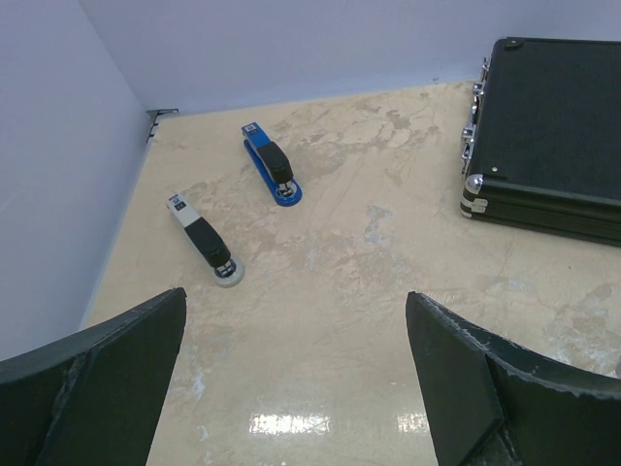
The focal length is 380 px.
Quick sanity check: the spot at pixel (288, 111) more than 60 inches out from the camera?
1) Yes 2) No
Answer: 2) No
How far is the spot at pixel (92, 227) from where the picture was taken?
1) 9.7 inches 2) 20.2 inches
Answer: 2) 20.2 inches
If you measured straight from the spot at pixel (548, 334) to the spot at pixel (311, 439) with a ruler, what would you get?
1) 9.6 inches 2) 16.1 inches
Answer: 1) 9.6 inches
